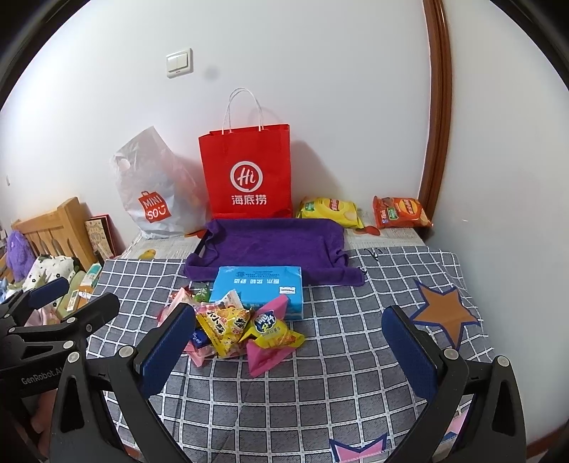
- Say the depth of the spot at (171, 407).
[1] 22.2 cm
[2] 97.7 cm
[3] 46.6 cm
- 1
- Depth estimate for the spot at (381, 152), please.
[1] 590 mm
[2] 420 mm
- 1
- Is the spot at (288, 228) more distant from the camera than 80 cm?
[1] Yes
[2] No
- 2
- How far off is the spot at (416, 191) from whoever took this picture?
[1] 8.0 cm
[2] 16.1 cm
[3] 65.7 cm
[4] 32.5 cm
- 3
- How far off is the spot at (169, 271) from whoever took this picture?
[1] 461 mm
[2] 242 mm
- 1
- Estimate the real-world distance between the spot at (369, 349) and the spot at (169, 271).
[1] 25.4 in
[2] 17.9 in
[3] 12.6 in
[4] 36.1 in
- 2
